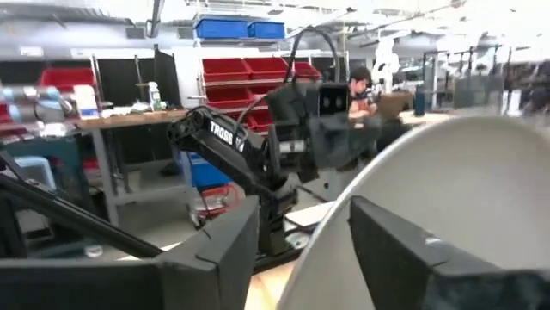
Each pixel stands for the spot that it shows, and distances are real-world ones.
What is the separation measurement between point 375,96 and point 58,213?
2877 mm

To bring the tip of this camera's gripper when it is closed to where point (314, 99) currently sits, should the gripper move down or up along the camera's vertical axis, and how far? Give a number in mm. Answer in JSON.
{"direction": "up", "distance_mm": 92}

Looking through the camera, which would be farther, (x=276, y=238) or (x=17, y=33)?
(x=17, y=33)

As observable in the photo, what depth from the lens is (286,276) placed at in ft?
1.520

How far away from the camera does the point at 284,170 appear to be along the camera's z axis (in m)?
0.328

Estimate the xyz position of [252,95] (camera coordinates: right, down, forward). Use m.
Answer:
(-0.298, -0.754, 3.427)

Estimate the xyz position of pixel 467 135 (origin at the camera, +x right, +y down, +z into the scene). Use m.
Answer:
(0.141, -0.015, 0.203)

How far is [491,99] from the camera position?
314.4 centimetres

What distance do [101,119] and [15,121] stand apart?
0.451 metres

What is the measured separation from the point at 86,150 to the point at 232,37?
77.23 inches

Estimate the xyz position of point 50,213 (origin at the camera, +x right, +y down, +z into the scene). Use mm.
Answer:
(-279, 71, 340)

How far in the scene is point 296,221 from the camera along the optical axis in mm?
641

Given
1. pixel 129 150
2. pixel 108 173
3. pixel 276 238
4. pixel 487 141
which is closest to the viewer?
pixel 487 141

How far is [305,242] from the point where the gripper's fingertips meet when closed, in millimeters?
444

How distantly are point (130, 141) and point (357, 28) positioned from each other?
4081 mm

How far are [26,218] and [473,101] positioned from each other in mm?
4357

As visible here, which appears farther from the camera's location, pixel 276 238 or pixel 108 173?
pixel 108 173

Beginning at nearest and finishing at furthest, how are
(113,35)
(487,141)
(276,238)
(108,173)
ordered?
(487,141), (276,238), (108,173), (113,35)

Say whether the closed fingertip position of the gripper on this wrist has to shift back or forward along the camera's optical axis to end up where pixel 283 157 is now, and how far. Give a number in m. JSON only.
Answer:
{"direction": "forward", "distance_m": 0.219}

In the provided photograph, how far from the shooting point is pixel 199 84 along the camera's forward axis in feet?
10.588

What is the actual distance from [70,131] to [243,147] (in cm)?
182.5

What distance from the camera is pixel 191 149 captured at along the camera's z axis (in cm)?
55.5

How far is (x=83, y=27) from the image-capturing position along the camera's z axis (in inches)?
143.25

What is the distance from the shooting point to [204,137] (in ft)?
1.727

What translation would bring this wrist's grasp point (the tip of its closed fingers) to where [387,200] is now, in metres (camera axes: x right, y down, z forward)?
(0.067, 0.012, 0.086)

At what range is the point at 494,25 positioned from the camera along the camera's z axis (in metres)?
4.466

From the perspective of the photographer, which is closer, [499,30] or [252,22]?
[252,22]
